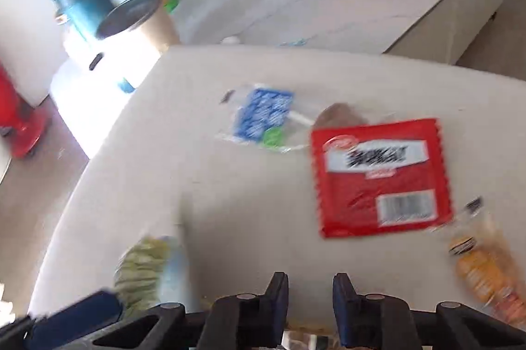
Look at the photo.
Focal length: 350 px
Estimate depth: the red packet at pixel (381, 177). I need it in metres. 0.173 metres
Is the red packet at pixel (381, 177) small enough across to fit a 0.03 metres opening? no
